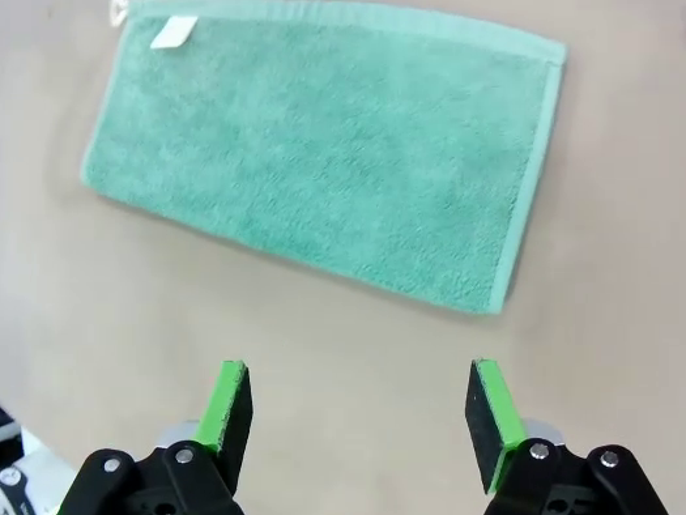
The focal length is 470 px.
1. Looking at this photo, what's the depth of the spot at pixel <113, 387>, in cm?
About 40.0 cm from the camera.
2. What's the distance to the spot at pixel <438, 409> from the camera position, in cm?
29.3 cm or so.
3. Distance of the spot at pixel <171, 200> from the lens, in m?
Close to 0.350 m.
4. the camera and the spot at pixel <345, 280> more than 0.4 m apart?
Nope.
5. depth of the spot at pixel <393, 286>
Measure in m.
0.293 m or so.
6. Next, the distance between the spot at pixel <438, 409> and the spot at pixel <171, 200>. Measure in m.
The distance is about 0.249 m.
